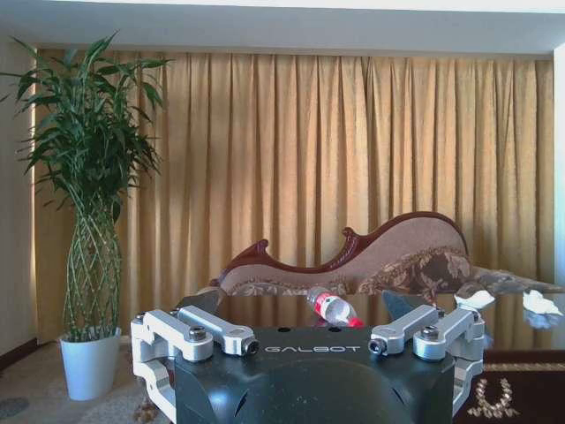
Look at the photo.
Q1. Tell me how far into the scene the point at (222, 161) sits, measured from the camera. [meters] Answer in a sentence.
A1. The depth is 2.81m.

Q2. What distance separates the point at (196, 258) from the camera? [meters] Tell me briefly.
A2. 2.82m or so.

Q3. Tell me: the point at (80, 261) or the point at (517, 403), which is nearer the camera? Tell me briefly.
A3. Looks like the point at (517, 403).

